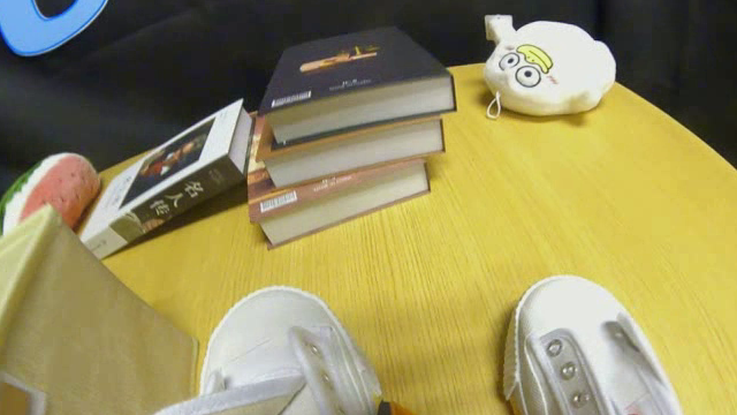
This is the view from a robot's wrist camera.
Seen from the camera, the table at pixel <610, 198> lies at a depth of 29.6 centimeters.
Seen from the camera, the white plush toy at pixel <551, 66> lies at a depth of 37.5 centimeters.
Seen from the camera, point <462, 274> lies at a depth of 26.9 centimeters.
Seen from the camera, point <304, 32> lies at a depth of 63.4 centimeters.
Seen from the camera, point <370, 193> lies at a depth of 34.0 centimeters.
